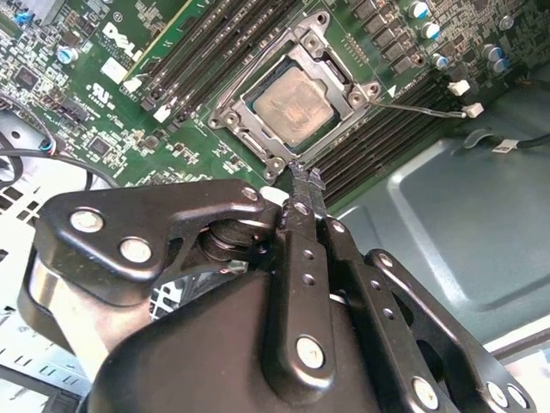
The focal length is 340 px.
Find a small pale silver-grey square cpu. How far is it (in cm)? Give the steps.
Location: (293, 107)
Opposite edges: (270, 128), (319, 84)
Span in the image = sqrt((319 - 270)^2 + (128 - 84)^2) = 66 px
Real span ≈ 4.2 cm
Distance from the camera = focal length * real span / span in the image = 340 * 4.2 / 66 = 21.6 cm
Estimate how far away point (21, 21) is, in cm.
19.5
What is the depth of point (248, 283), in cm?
8.1
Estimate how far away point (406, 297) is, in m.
0.104
